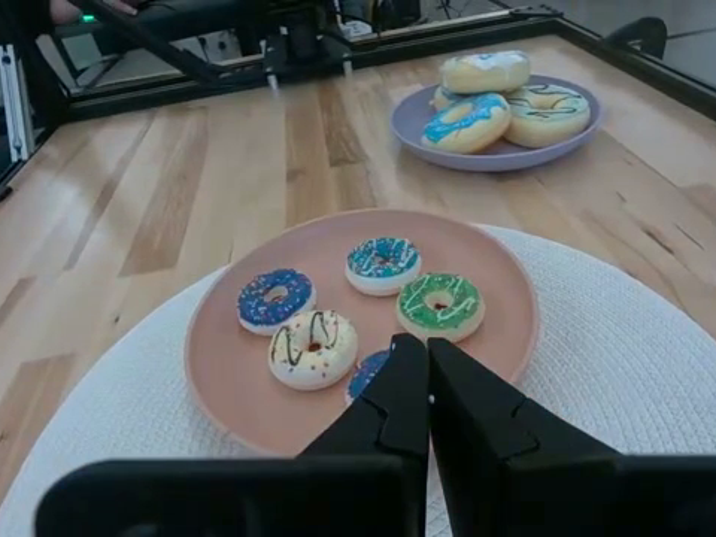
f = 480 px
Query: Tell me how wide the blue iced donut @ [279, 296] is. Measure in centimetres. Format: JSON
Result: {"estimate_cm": 4.7}
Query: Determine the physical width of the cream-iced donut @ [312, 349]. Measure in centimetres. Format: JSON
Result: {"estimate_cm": 4.8}
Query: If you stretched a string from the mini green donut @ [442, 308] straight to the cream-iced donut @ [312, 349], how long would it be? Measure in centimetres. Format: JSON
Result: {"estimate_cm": 7.7}
